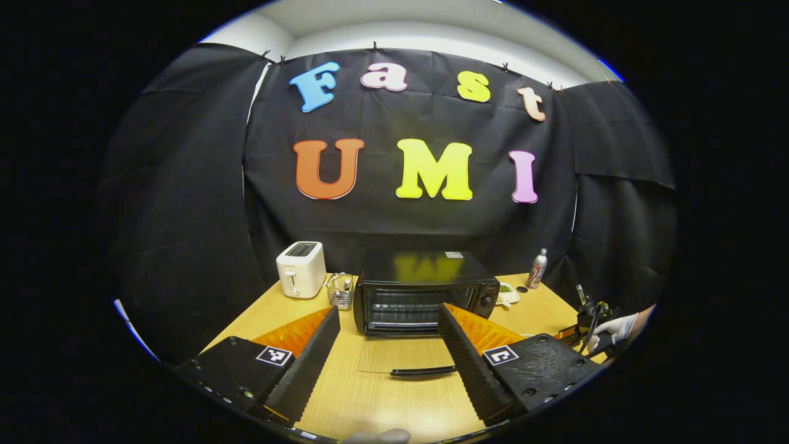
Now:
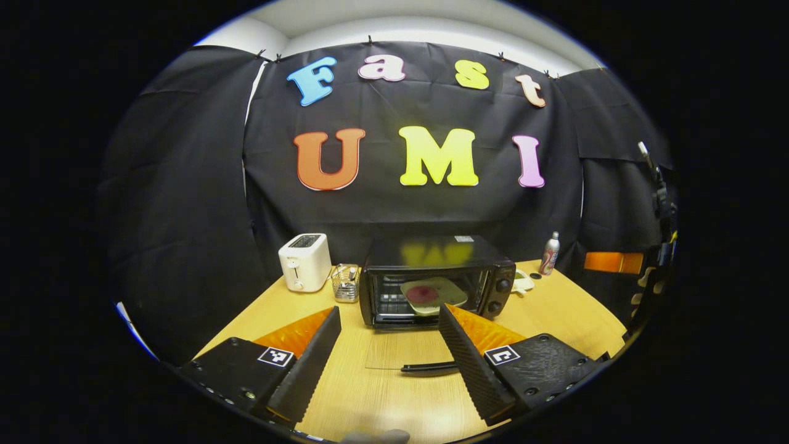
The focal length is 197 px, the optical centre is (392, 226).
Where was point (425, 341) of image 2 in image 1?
[413, 348]
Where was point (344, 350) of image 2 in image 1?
[338, 354]
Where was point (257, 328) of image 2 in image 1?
[255, 329]
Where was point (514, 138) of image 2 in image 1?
[511, 153]
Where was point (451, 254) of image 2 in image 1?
[441, 267]
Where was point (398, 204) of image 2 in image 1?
[393, 216]
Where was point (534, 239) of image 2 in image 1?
[524, 253]
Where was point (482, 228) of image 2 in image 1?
[473, 243]
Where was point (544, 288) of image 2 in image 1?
[529, 302]
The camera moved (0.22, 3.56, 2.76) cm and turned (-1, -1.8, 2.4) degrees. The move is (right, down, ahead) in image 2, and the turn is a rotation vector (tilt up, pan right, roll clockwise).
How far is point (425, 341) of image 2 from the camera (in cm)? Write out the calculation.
Same point in image 1: (413, 348)
Lens distortion: too large to triangulate
Depth ≈ 36.9 cm
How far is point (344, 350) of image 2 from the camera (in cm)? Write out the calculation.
Same point in image 1: (338, 354)
Lens distortion: too large to triangulate
Depth ≈ 33.9 cm
